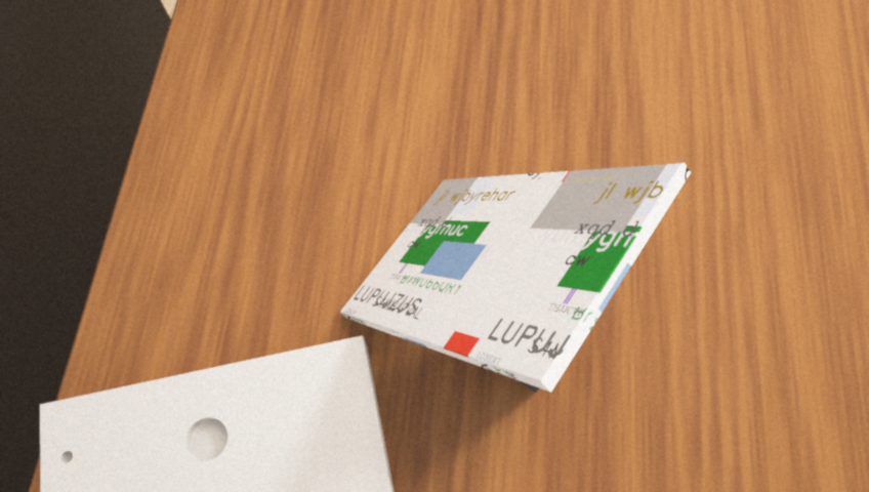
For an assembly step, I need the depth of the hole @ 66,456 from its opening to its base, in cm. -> 0.5
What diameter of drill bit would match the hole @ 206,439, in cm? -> 1.8
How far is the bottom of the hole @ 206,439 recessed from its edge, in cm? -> 0.6
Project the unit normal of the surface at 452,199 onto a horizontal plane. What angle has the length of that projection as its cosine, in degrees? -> 38
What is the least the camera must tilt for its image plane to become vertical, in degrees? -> 69
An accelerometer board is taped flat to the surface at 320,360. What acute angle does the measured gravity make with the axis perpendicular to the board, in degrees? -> 0
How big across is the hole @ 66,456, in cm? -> 0.5
